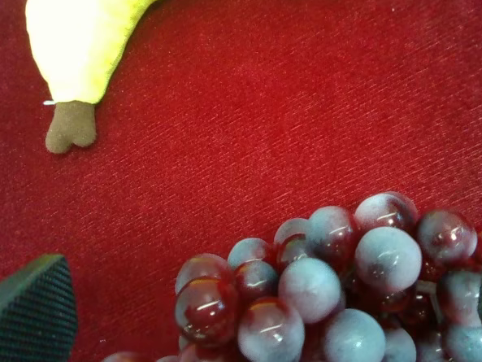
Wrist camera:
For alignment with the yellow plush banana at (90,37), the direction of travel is left.
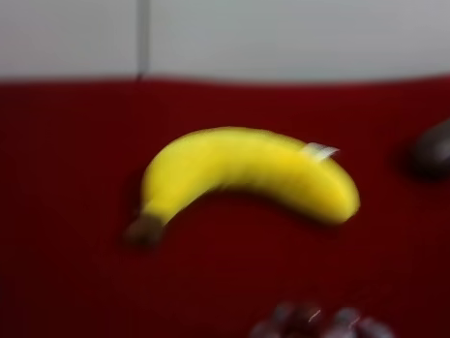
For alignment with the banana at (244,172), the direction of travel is right.
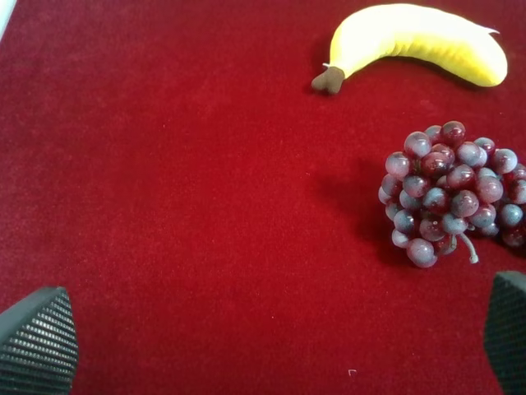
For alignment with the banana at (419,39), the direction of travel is right.
